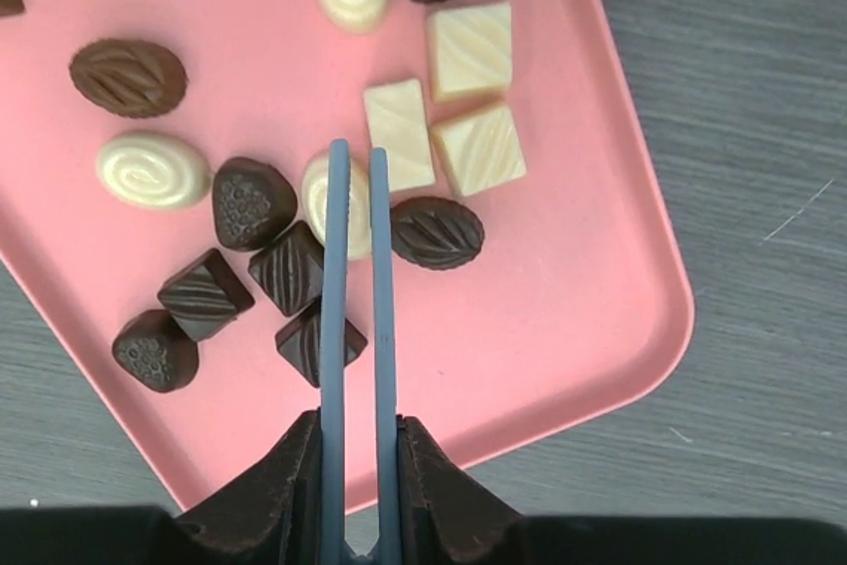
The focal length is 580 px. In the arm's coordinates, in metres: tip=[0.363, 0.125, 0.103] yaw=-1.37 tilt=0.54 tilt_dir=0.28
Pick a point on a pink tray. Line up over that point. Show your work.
Pink tray: pixel (565, 342)
Where the gripper would land: (376, 332)
Offset right in the image: about 0.073 m
Offset up in the image: about -0.003 m
Image right, in the arm's axes = (cos(yaw), sin(yaw)) = (cos(-1.37), sin(-1.37)) = (0.199, -0.980)
Image up, in the arm's axes = (-sin(yaw), cos(yaw)) = (0.980, 0.199)
Move = offset right * image right + offset up * image up = 0.073 * (0.199, -0.980) + (-0.003) * (0.980, 0.199) = (0.012, -0.072) m
New position = tip + move = (0.363, 0.125) + (0.012, -0.072) = (0.375, 0.053) m
Distance to move = sqrt(0.012^2 + (-0.072)^2) = 0.073 m
Lined up before the move (within 0.02 m)? 0.073 >= 0.02, so no
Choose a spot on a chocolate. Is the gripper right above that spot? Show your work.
Chocolate: pixel (290, 271)
Where the gripper would land: (376, 332)
Offset right in the image: about -0.030 m
Offset up in the image: about 0.027 m
Image right, in the arm's axes = (cos(yaw), sin(yaw)) = (cos(-1.37), sin(-1.37)) = (0.199, -0.980)
Image up, in the arm's axes = (-sin(yaw), cos(yaw)) = (0.980, 0.199)
Move = offset right * image right + offset up * image up = -0.030 * (0.199, -0.980) + 0.027 * (0.980, 0.199) = (0.020, 0.035) m
New position = tip + move = (0.363, 0.125) + (0.020, 0.035) = (0.383, 0.160) m
Distance to move = sqrt(0.020^2 + 0.035^2) = 0.040 m
Lined up (within 0.02 m)? 0.040 >= 0.02, so no
